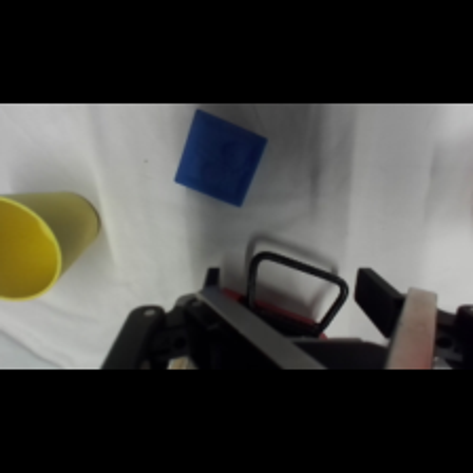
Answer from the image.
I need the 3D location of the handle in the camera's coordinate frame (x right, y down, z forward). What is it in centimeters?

(6.6, 5.4, 28.6)

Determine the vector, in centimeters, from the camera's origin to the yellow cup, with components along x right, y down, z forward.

(-19.2, 0.4, 25.2)

